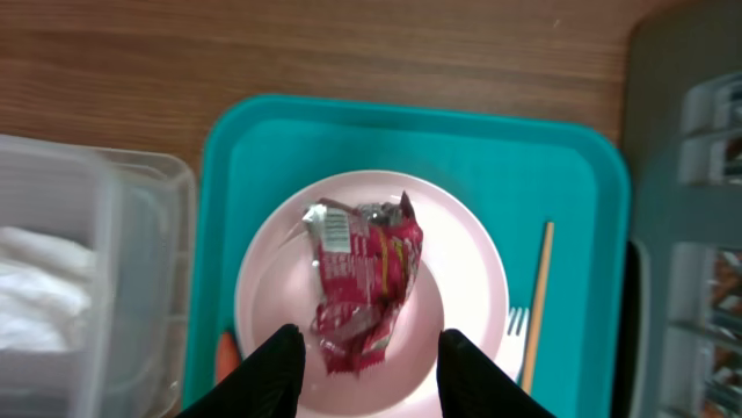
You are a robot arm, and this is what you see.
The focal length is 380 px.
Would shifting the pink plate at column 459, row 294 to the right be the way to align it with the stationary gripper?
no
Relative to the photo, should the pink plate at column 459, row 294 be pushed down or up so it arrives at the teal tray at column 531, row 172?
up
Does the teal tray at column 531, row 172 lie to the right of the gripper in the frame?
yes
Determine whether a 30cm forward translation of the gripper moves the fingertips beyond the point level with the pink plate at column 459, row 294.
yes
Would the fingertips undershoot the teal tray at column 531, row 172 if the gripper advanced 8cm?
yes
